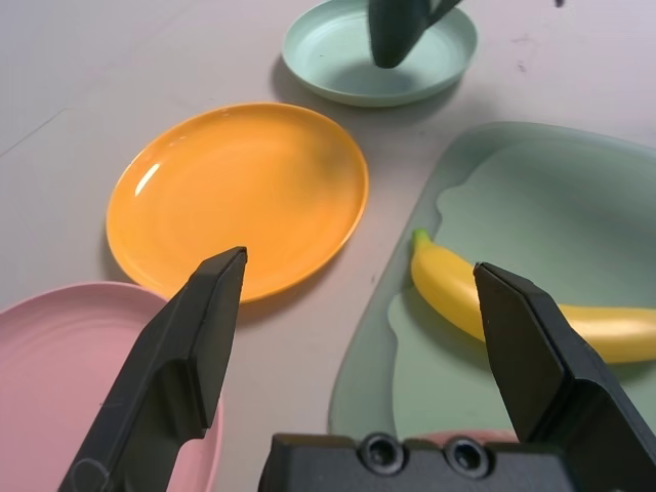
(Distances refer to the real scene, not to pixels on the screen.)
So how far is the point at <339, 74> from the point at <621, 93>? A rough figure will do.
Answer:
255 millimetres
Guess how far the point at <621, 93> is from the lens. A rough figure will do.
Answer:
353 millimetres
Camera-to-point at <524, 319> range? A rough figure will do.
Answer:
95 millimetres
